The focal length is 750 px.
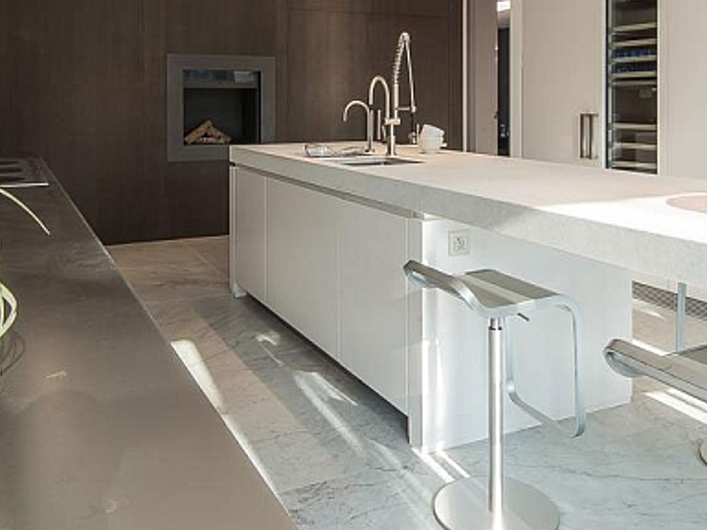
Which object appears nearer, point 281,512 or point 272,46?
point 281,512

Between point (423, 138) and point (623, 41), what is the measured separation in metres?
1.54

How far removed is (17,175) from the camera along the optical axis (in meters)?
2.99

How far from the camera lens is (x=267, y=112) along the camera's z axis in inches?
243

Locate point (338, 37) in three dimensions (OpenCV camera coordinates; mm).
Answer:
(-129, -2022, 6400)

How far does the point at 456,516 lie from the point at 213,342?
5.88ft

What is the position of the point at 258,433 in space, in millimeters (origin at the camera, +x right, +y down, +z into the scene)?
(-328, 550, 2727)

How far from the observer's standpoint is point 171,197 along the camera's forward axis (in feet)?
19.7

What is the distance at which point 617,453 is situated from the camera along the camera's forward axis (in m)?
2.56

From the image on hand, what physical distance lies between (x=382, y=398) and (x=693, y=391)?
68.0 inches

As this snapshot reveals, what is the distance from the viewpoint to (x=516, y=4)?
503 cm

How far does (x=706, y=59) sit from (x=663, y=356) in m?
3.02

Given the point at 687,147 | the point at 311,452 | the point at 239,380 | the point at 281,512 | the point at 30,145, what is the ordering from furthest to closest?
the point at 30,145 > the point at 687,147 > the point at 239,380 > the point at 311,452 > the point at 281,512

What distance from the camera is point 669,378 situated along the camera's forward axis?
1373 mm

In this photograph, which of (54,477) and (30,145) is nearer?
(54,477)

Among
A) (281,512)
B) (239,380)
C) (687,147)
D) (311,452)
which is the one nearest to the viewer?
(281,512)

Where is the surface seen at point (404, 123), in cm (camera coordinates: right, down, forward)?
(48, -134, 687)

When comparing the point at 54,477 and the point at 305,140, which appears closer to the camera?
the point at 54,477

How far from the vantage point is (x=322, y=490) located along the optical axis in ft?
7.69

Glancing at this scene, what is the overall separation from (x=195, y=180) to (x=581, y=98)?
3.10 m

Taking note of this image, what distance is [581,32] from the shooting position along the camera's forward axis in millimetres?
4585

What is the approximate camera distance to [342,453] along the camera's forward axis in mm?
2567

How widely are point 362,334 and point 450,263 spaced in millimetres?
551
